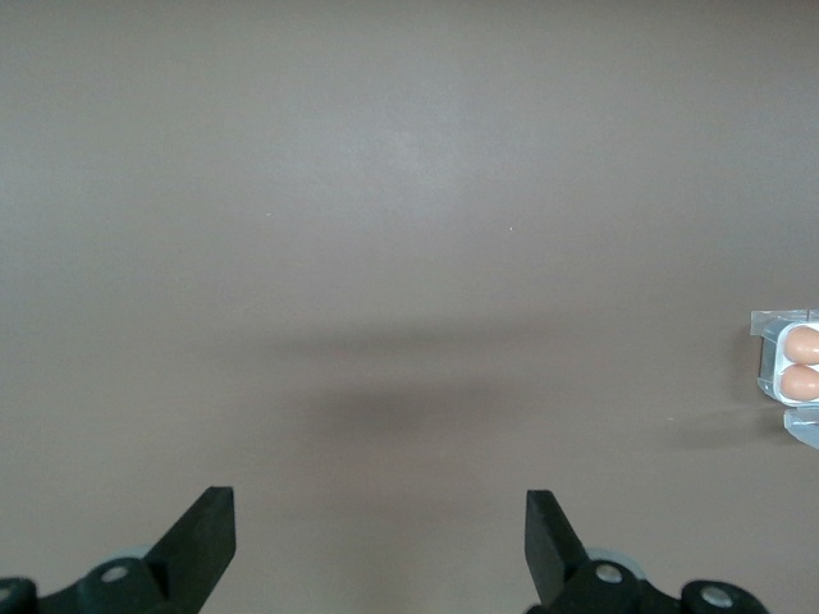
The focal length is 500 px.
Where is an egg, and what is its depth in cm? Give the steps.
Position in the image: (800, 380)
Edge pixels: (799, 365), (799, 401)
Span in pixels = 401 - 365 = 36 px
Real span: about 4.1 cm
Depth = focal length * real span / span in pixels = 500 * 4.1 / 36 = 56.9 cm
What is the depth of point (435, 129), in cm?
54.5
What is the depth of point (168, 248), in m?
0.562
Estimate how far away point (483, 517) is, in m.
0.623
